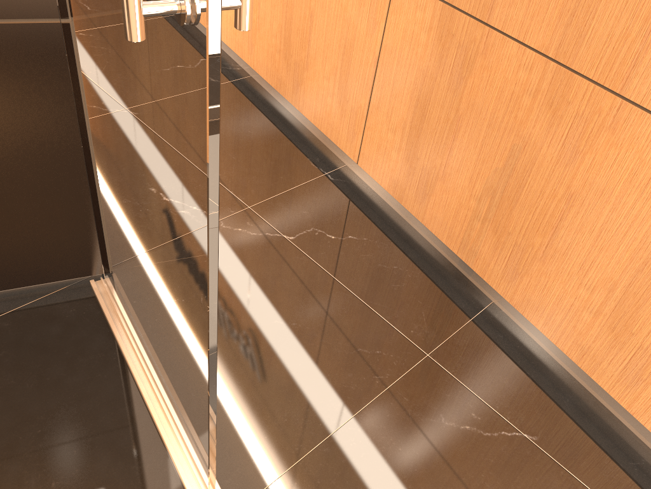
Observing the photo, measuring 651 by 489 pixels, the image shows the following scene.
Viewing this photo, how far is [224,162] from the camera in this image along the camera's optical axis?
267 cm

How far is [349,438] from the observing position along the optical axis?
1680mm

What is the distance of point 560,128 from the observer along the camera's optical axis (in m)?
1.69

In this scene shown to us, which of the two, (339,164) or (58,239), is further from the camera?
(339,164)

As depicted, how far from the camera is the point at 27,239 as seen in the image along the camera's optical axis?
176cm

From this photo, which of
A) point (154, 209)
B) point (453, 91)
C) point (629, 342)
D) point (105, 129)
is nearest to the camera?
point (154, 209)

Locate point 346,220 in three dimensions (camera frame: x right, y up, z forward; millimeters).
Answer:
(90, 104, 2463)

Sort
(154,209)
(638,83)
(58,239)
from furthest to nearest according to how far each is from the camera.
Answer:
1. (58,239)
2. (638,83)
3. (154,209)

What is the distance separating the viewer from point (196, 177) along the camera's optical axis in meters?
0.86

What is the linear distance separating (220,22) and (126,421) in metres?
1.30

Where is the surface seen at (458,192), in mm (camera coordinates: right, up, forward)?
(500, 195, 2117)

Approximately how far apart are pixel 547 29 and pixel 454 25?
37 cm

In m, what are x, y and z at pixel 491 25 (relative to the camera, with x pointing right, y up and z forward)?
(0.53, 0.69, 1.79)

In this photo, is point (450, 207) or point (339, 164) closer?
point (450, 207)

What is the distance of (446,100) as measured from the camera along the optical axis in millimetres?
2038

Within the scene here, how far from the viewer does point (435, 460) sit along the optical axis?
5.46 feet

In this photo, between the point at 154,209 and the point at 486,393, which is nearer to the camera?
the point at 154,209

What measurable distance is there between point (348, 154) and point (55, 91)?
142cm

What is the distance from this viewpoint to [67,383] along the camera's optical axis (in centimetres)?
169

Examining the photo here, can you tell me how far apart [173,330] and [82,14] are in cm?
70

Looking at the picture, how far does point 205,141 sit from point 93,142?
2.67 ft

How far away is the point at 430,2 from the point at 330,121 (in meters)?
0.85

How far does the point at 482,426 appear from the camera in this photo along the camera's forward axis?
177 cm
